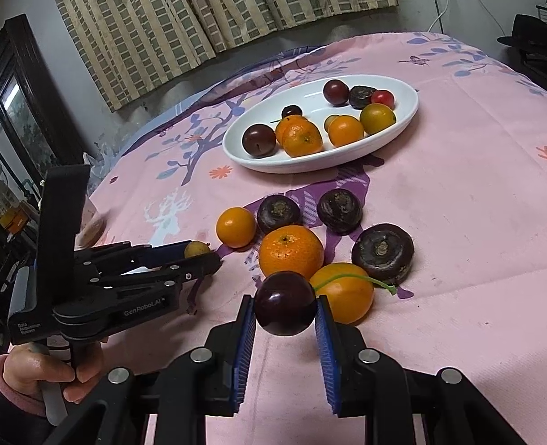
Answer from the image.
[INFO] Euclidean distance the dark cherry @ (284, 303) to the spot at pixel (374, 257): 8 cm
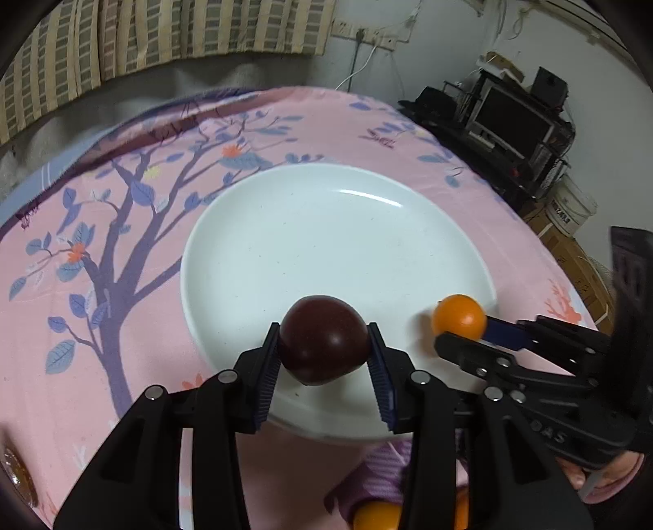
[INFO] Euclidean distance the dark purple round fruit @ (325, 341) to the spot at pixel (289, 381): 6 cm
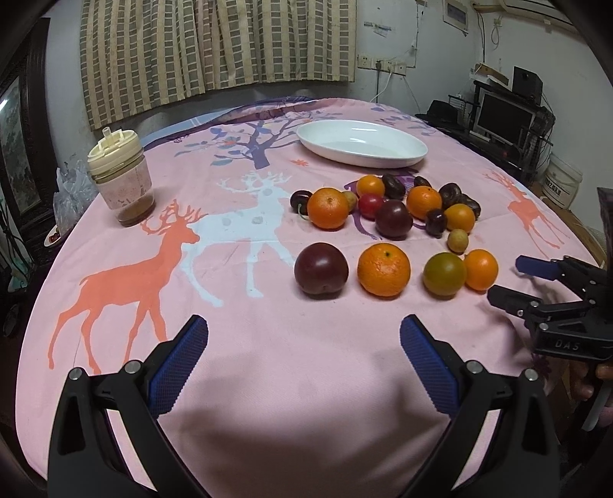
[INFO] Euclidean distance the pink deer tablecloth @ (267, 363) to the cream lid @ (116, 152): 29 cm
